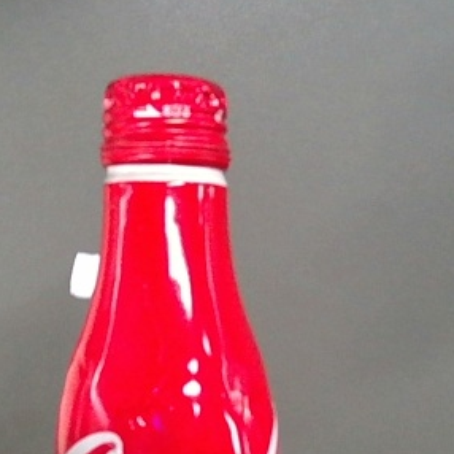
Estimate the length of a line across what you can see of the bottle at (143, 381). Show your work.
True size ≈ 4.2 cm
Opposite edges: (65, 381), (265, 381)
Apparent size = 265 - 65 = 200 px
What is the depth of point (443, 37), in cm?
42.1
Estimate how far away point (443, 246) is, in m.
0.463
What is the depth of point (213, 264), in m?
0.126
